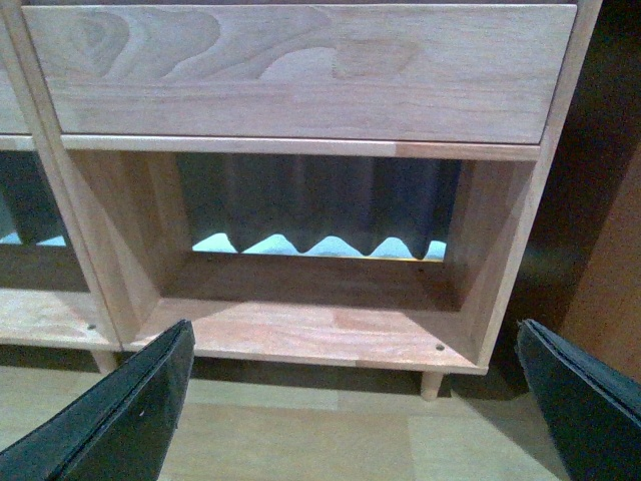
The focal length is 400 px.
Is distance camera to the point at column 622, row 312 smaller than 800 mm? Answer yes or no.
yes
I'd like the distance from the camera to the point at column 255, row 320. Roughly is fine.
71 cm
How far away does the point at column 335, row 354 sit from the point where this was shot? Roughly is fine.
65 cm
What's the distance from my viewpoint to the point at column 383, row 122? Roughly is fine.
42 cm
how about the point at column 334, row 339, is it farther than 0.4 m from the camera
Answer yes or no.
yes
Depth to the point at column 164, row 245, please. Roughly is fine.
74 cm
